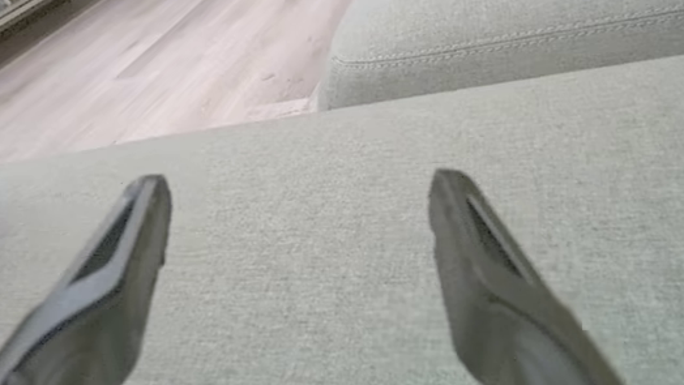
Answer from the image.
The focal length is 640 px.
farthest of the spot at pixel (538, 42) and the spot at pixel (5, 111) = spot at pixel (5, 111)
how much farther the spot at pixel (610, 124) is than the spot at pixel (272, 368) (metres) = 0.06
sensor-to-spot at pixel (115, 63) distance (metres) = 1.91
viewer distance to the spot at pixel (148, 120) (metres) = 1.45
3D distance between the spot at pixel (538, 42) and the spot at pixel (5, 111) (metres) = 1.80
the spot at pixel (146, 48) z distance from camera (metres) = 1.96
